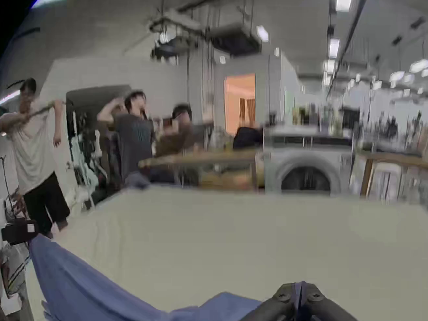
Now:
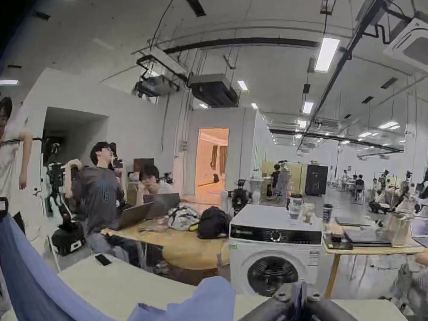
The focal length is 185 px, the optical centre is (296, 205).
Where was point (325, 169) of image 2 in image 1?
[357, 113]
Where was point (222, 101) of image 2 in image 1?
[245, 49]
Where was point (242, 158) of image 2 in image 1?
[271, 105]
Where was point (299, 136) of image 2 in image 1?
[328, 82]
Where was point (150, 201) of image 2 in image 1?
[185, 130]
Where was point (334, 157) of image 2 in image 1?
[366, 104]
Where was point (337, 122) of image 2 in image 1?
[366, 64]
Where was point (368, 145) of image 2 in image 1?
[401, 89]
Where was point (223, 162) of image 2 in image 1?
[252, 112]
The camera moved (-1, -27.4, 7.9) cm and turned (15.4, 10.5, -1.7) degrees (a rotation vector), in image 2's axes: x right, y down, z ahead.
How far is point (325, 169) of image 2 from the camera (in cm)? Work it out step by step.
Same point in image 1: (357, 113)
Lens distortion: too large to triangulate
Depth ≈ 772.7 cm
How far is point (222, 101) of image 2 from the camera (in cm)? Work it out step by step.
Same point in image 1: (245, 49)
Lens distortion: too large to triangulate
Depth ≈ 484.0 cm
